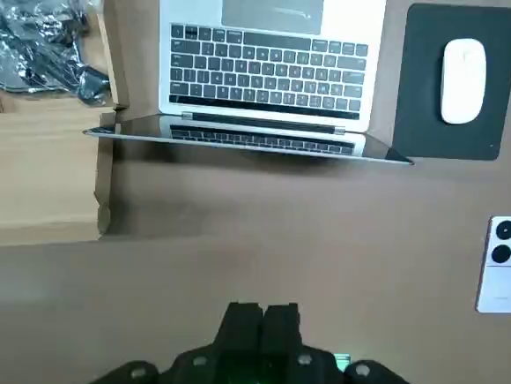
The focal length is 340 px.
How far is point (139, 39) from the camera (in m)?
0.47
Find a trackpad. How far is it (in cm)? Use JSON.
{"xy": [300, 17], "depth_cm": 46.2}
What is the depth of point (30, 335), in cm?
57.7
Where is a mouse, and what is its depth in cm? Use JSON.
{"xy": [462, 90], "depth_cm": 47.0}
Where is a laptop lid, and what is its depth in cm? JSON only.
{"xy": [275, 140], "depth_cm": 36.0}
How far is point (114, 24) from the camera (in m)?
0.46
